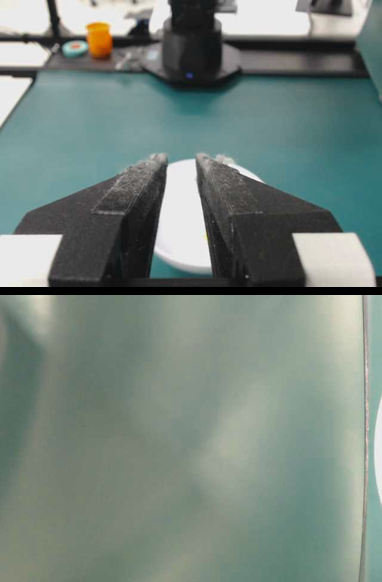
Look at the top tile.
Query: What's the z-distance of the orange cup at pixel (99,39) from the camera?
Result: 81.7 cm
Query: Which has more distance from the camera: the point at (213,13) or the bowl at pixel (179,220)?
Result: the point at (213,13)
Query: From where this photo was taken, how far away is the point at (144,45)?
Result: 87.8 cm
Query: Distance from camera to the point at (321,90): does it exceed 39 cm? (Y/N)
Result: Y
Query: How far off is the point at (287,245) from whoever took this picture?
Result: 8.0 cm
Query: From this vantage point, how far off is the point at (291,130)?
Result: 63.5 cm
